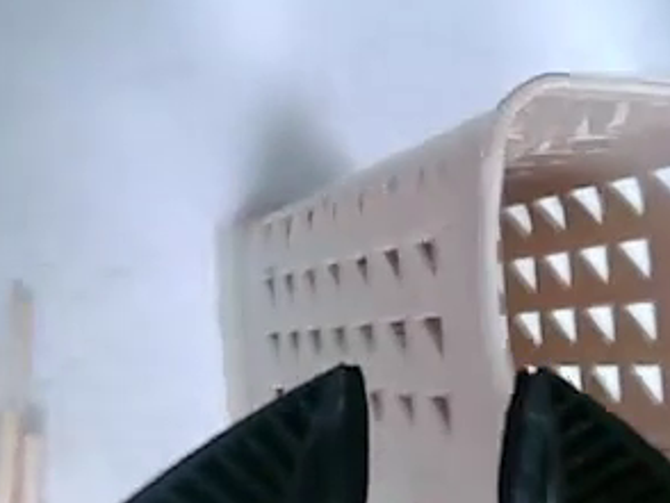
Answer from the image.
[INFO] depth order the beige plastic basket near (607, 258) vs the surface at (133, 199) - farther: The surface at (133, 199).
[INFO] distance from the beige plastic basket near (607, 258) to the surface at (374, 14): 5.4in.
[INFO] the surface at (621, 326) z-depth: 10.9in.
[INFO] the surface at (577, 158) camera range: 10.6in.
[INFO] the surface at (251, 374) distance from lens: 12.3in.
[INFO] farther one between the surface at (374, 14) and the surface at (10, 73): The surface at (374, 14).
[INFO] point-to-point distance the surface at (10, 73)–the surface at (577, 158): 6.6in.
